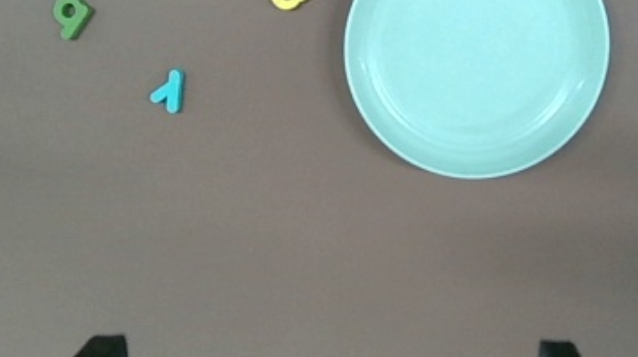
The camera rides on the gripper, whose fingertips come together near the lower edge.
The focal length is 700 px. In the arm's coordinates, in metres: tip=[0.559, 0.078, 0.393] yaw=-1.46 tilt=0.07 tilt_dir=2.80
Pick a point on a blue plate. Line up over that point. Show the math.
Blue plate: at (478, 24)
Spot straight below the gripper: (380, 93)
Gap right in the picture ≈ 0.076 m
Gap up in the picture ≈ 0.054 m
Picture right, in the arm's axes = (cos(yaw), sin(yaw)) = (cos(-1.46), sin(-1.46)) = (0.111, -0.994)
Picture up, in the arm's axes = (-sin(yaw), cos(yaw)) = (0.994, 0.111)
Move = gap right × picture right + gap up × picture up = 0.076 × (0.111, -0.994) + 0.054 × (0.994, 0.111) = (0.062, -0.070) m
Goal = tip + move = (0.559, 0.078) + (0.062, -0.070) = (0.621, 0.008) m
Distance to move = √(0.062² + (-0.070)²) = 0.094 m
Lined up before the move (within 0.02 m)? 0.094 ≥ 0.02, so no
